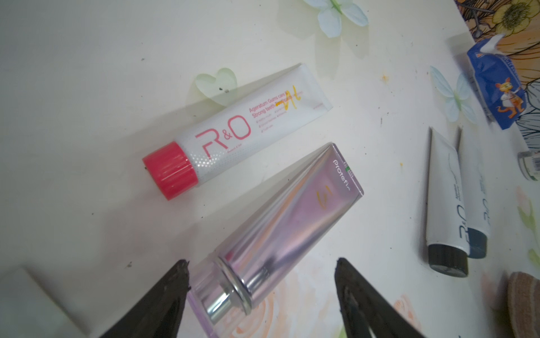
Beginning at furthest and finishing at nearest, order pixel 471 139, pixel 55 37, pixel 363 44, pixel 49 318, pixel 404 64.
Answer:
1. pixel 471 139
2. pixel 404 64
3. pixel 363 44
4. pixel 55 37
5. pixel 49 318

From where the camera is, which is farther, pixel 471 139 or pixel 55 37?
pixel 471 139

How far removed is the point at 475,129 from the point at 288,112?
0.32m

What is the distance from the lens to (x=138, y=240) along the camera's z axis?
11.3 cm

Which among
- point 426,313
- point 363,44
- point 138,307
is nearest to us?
point 138,307

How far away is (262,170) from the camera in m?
0.15

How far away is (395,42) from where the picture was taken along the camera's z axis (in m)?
0.25

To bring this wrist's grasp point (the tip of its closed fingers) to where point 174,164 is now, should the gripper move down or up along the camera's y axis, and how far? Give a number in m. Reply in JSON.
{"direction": "up", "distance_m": 0.051}

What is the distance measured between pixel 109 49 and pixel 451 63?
42.5cm

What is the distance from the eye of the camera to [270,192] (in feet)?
0.48

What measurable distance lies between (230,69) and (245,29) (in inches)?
1.66

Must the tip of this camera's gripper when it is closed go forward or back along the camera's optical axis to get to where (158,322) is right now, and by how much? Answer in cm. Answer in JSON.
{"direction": "back", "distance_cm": 2.6}

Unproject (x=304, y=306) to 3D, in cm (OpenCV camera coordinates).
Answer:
(2.8, 9.8, 14.0)

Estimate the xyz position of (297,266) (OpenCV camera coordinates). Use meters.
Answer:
(0.024, 0.072, 0.143)

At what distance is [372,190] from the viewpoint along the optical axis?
7.29 inches

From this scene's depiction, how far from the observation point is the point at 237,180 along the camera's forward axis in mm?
139

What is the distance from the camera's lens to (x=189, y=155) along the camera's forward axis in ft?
0.37

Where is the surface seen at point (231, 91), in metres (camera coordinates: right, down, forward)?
(-0.028, -0.056, 0.152)

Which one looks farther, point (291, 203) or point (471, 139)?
point (471, 139)

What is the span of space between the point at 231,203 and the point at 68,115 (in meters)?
0.11

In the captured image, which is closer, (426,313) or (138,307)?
(138,307)

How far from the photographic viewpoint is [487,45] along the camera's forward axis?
299mm

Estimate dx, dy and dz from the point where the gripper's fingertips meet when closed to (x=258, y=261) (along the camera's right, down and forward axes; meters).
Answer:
(-0.005, 0.008, 0.026)

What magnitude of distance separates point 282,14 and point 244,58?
0.222 feet

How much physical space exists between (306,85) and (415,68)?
0.628ft

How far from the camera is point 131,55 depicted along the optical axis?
0.427 feet

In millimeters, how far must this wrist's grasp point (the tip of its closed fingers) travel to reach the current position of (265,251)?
30
